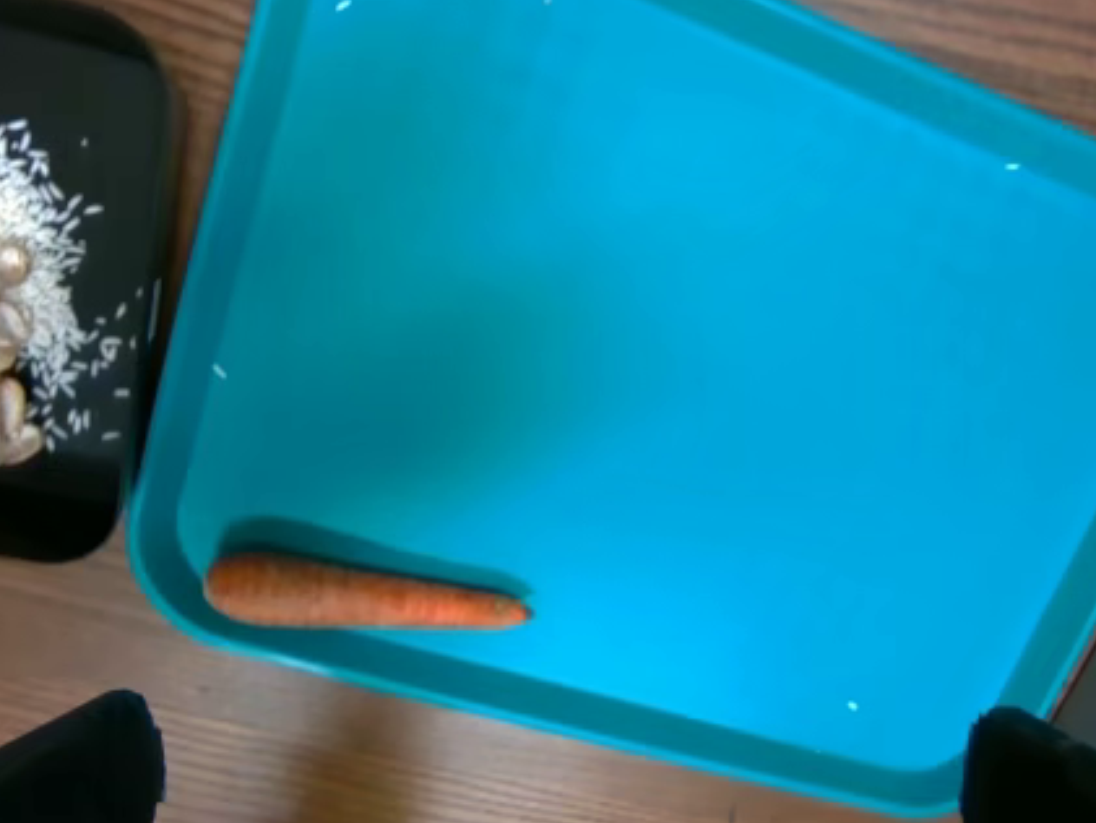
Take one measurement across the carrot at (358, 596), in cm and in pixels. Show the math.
True size ≈ 12.8 cm
Endpoints: (206, 585), (530, 610)
Size in pixels = sqrt((530 - 206)^2 + (610 - 585)^2) = 325 px
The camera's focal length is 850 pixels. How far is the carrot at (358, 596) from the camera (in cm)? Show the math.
Distance = focal length * true size / size in pixels = 850 * 12.8 / 325 = 33.5 cm
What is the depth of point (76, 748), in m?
0.080
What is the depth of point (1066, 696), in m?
0.415
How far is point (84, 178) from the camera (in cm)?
29.9
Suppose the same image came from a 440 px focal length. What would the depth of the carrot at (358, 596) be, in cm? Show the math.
Distance = focal length * true size / size in pixels = 440 * 12.8 / 325 = 17.3 cm
